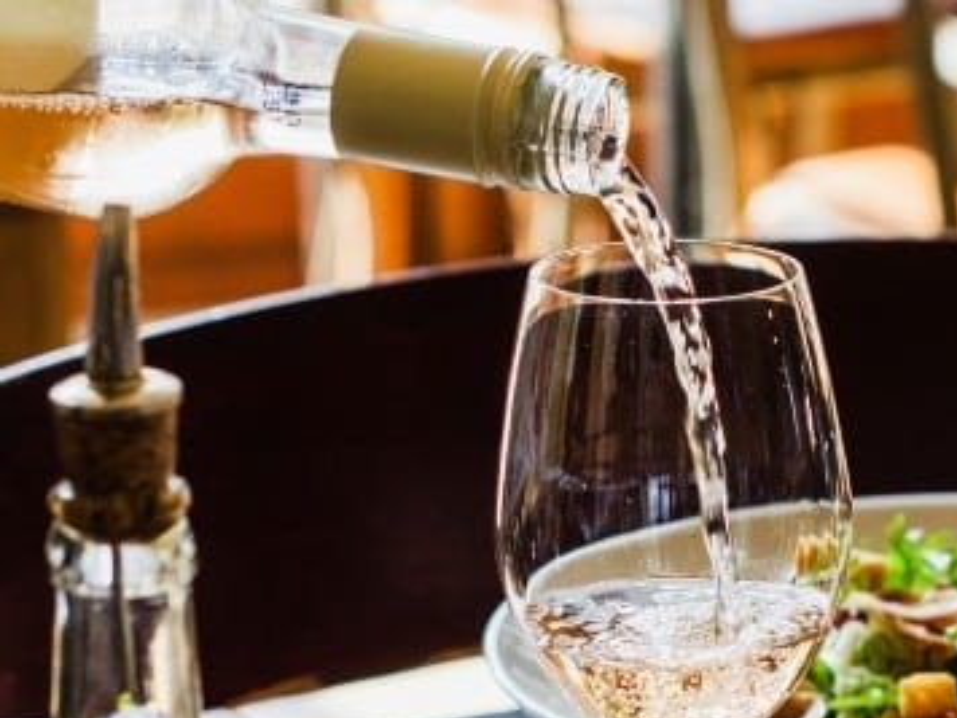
<question>Grasp planning: width of the bottle neck at (x=479, y=114) in cm? Just the number.</question>
<answer>2.8</answer>
<question>Find the true width of the cork stopper at (x=116, y=412). I need it in cm. Just the number.</question>
<answer>2.3</answer>
<question>Guess how far the cork stopper at (x=116, y=412) is from the lens. I need it in cm. Just the number.</question>
<answer>76.0</answer>
